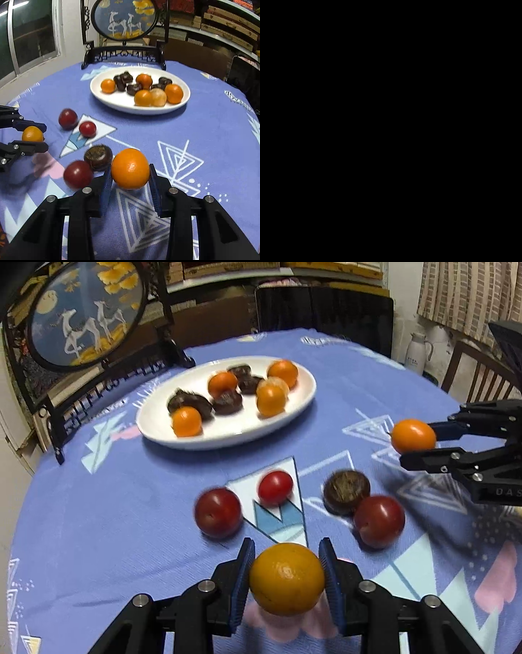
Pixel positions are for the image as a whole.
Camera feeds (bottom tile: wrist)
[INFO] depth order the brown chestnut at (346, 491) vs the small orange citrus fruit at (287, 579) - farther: the brown chestnut
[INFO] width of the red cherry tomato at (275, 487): 0.029 m
